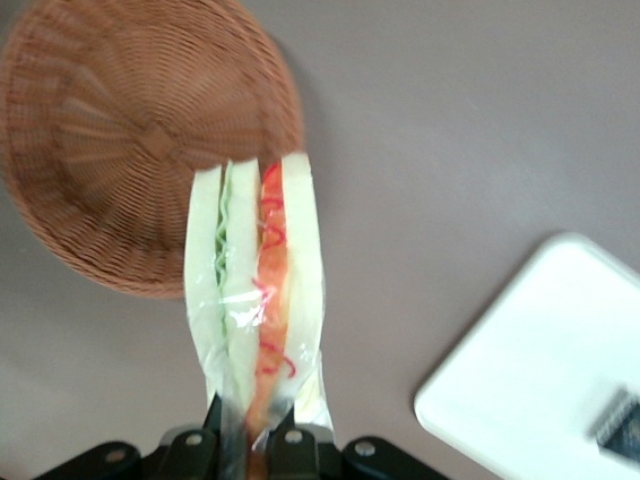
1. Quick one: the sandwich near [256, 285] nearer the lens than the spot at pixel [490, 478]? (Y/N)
Y
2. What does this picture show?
A black gripper holds a sandwich in clear plastic wrap above a grey surface, with a round brown wicker basket on the left and a white object with rounded corners on the right.
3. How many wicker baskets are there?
One
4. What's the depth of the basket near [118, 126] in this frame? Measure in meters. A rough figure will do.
From the viewpoint of this photo, the basket near [118, 126] is 0.43 m away.
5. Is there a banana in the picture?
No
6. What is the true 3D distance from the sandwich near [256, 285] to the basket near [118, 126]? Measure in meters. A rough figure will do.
In the real scene, the sandwich near [256, 285] and the basket near [118, 126] are separated by 0.37 m, point to point.
